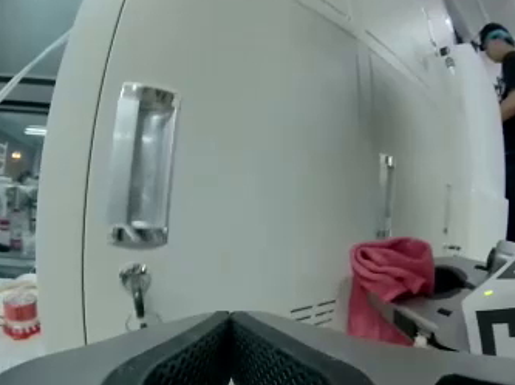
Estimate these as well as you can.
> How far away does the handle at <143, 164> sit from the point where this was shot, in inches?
5.9 inches
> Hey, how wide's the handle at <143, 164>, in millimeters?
40 millimeters
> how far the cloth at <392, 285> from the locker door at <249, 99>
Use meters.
0.193 meters
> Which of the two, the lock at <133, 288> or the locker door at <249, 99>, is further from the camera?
the locker door
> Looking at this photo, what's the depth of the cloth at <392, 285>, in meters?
0.162 meters
